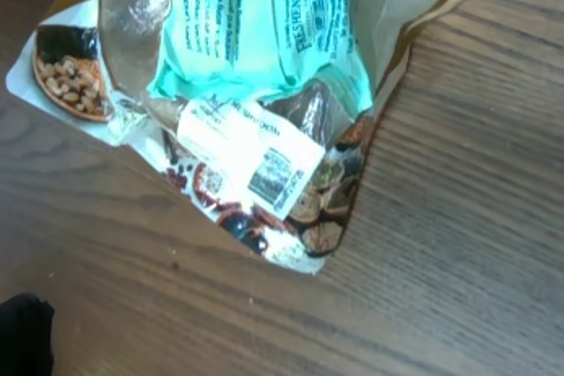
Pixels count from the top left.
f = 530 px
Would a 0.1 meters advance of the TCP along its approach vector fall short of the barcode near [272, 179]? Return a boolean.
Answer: false
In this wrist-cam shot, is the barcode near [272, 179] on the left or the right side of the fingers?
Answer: left
